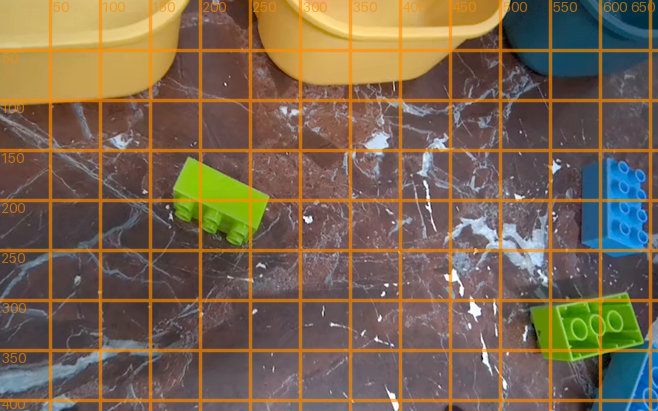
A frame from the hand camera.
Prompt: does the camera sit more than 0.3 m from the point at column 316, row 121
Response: No

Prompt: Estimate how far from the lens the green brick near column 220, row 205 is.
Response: 0.181 m

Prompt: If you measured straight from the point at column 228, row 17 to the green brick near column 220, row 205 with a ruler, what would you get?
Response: 0.144 m

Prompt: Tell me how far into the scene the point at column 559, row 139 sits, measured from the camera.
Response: 0.345 m

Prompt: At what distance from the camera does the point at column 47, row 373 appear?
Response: 0.153 m

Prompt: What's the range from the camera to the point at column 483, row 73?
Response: 0.333 m

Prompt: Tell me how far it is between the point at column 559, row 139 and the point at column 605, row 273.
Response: 0.105 m

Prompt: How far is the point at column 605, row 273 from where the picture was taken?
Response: 0.321 m

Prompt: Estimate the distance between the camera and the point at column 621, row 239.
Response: 0.308 m

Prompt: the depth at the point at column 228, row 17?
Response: 0.252 m

